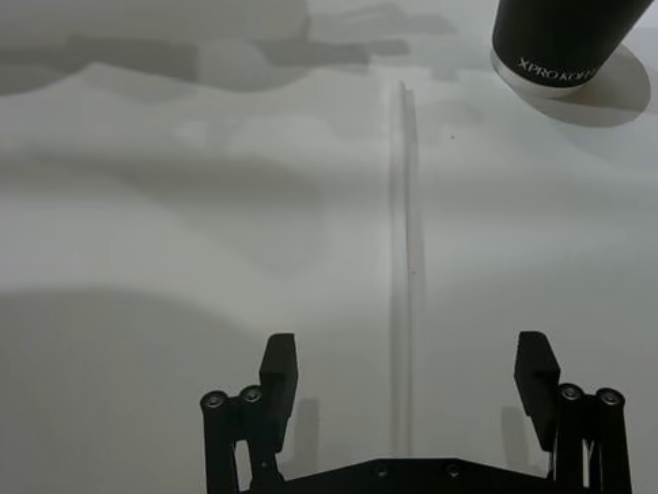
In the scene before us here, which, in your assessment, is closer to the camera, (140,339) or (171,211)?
(140,339)

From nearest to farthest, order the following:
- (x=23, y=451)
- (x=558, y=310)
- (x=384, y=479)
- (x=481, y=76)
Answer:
(x=384, y=479)
(x=23, y=451)
(x=558, y=310)
(x=481, y=76)

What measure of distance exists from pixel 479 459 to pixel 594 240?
0.126 m

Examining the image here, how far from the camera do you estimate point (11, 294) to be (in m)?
0.234

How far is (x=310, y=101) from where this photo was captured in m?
0.294

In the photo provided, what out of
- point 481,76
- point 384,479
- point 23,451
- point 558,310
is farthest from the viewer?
point 481,76

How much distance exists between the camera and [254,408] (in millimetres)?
151

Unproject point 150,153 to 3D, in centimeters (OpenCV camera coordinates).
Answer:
(-8.9, -4.7, 27.3)

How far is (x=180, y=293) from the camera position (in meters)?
0.237

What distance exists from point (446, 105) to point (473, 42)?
0.193 ft

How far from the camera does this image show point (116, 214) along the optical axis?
256 millimetres

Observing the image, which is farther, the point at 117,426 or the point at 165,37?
the point at 165,37

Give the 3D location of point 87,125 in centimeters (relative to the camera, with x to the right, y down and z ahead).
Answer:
(-12.3, -6.2, 28.1)

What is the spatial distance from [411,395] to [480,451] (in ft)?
0.113

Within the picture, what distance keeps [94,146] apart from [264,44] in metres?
0.112

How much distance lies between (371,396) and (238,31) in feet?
0.740

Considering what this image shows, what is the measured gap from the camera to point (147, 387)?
8.54 inches

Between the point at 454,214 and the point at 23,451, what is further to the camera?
the point at 454,214

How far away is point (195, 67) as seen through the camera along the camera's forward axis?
303 millimetres

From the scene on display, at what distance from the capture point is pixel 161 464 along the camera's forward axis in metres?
0.203

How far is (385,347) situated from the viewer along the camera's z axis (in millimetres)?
228

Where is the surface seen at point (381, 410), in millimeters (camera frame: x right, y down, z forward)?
(21, 65, 215)

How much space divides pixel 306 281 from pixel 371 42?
0.533 ft
